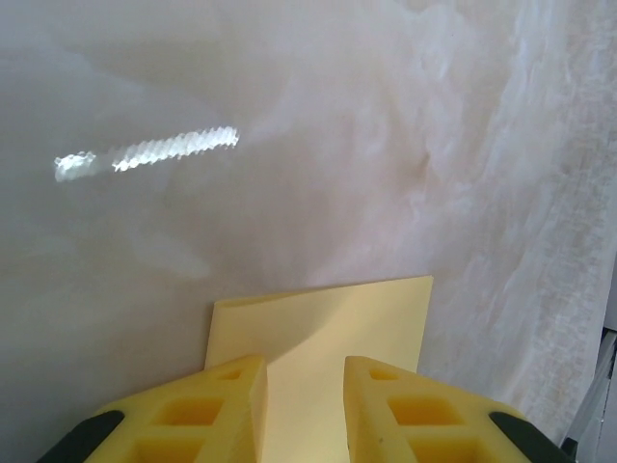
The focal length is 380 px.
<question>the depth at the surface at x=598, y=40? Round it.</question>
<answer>About 0.23 meters.</answer>
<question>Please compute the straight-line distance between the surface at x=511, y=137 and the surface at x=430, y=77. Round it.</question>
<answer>About 0.07 meters.</answer>
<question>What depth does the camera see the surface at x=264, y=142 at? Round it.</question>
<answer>About 0.08 meters.</answer>
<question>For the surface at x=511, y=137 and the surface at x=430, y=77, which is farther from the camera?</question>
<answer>The surface at x=511, y=137.</answer>
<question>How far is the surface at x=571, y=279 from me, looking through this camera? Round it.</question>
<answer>About 0.30 meters.</answer>
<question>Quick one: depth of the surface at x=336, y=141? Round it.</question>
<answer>About 0.10 meters.</answer>
